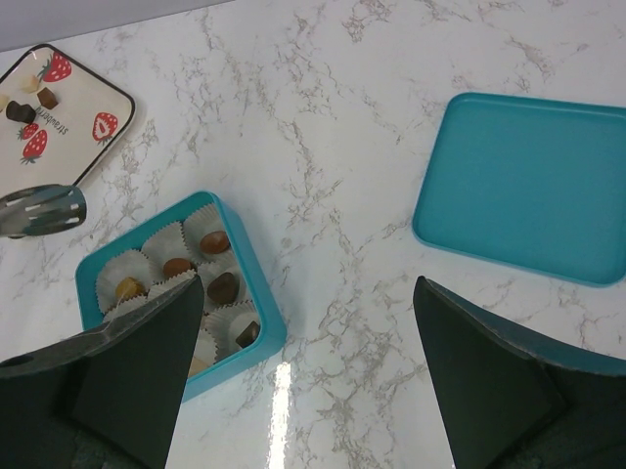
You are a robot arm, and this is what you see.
The z-distance from the camera to the strawberry tray located at [83, 93] is 62.6 cm.
Between the spot at [81, 189] and the spot at [594, 229], the lens is nearest to the spot at [594, 229].
Comparing how far the spot at [436, 316] and the lid located at [528, 187] are from the camera, the nearer is the spot at [436, 316].
